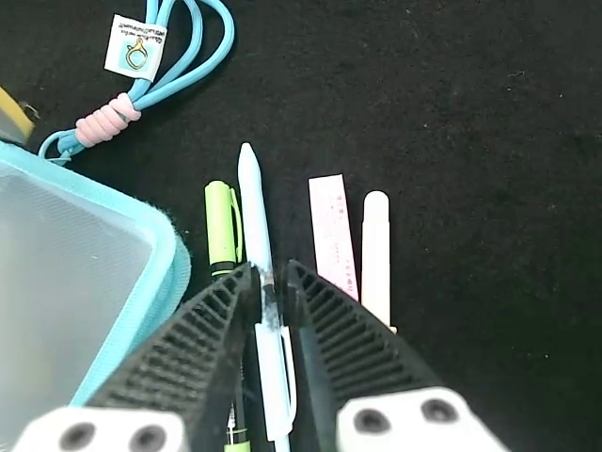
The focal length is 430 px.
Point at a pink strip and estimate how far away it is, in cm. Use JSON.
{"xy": [335, 264], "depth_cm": 19.4}
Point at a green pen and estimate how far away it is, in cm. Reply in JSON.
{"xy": [220, 202], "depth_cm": 20.5}
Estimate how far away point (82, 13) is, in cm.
26.7
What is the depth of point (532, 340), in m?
0.180
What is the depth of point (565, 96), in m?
0.212
